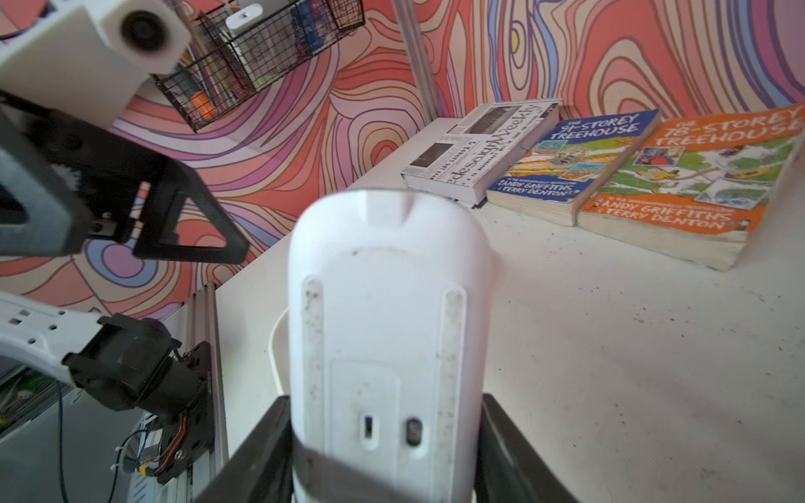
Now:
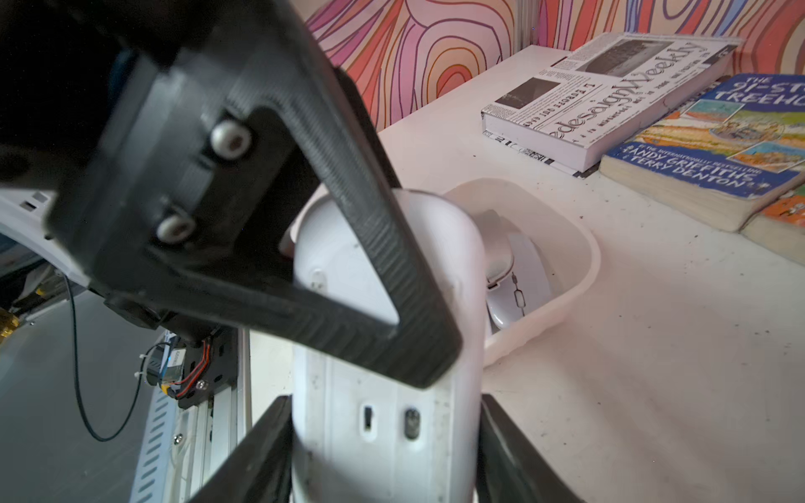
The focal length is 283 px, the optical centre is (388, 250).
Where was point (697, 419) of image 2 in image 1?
[560, 359]
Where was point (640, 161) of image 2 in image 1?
[508, 189]
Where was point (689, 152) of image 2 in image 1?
[537, 178]
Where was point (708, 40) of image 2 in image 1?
[541, 101]
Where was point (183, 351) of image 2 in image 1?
[159, 431]
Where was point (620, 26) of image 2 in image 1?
[492, 98]
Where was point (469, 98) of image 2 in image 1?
[394, 164]
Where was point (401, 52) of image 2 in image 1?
[336, 139]
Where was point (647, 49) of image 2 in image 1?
[506, 112]
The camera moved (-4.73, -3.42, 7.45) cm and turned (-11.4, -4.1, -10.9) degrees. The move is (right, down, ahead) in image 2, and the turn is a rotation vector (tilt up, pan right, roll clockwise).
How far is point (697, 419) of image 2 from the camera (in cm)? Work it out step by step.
Same point in image 1: (560, 359)
Lens distortion: small, but non-square pixels can throw off triangulation
Estimated depth ≈ 19.0 cm
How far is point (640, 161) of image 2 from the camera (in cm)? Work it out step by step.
Same point in image 1: (508, 189)
Lens distortion: small
With the camera's turn undone = (508, 189) rotated by (11.4, 4.1, 10.9) degrees = (557, 152)
Parallax in x = 557 − 640 = -83 px
Pixels from centre = 557 − 388 = 169 px
Depth = (focal length × move right − pixels from centre × move ahead) ÷ parallax = (283 × (-4.73) − 169 × 7.45) ÷ (-83) = (-1338.59 − 1259.05) ÷ (-83) = -2597.64 ÷ (-83) = 31.3 cm
